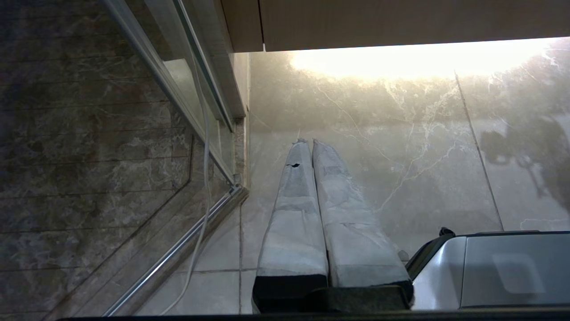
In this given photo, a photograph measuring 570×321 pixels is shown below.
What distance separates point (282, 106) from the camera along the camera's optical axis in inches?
30.35

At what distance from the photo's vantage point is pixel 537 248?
0.395 m

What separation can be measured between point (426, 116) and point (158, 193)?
0.699 metres

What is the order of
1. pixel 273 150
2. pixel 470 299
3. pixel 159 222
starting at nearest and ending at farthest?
pixel 470 299
pixel 159 222
pixel 273 150

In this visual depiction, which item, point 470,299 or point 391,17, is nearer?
point 470,299

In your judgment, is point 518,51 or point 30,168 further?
point 518,51

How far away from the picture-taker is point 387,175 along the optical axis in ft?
2.277

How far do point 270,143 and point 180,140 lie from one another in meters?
0.226

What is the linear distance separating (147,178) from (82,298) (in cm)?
27.2

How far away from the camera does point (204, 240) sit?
635mm

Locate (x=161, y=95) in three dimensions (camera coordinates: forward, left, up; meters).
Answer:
(0.755, 0.331, 0.187)

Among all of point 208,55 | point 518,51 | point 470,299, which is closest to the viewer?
point 470,299

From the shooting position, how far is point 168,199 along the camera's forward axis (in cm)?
65.0

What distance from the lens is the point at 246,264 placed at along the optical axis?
62.0 centimetres

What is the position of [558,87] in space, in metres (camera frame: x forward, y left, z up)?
(0.768, -0.737, 0.214)

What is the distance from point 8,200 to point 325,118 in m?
0.784

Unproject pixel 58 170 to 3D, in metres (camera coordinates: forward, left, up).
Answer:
(0.683, 0.548, -0.011)

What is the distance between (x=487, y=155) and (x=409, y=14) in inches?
16.79

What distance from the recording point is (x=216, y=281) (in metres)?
0.608

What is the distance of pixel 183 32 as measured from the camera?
0.387m

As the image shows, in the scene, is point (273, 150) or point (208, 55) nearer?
point (208, 55)

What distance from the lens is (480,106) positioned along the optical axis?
2.477 feet

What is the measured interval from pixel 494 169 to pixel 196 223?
0.719m
